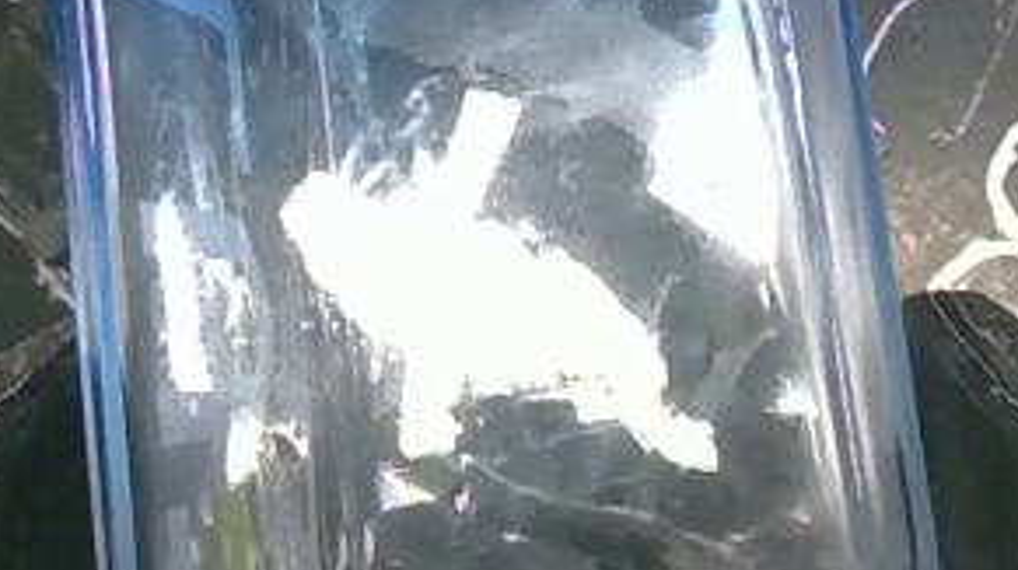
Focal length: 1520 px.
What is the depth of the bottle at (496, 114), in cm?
10.6
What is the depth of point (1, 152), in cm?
50.6
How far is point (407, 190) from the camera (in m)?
0.104
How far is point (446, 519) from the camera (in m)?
0.102
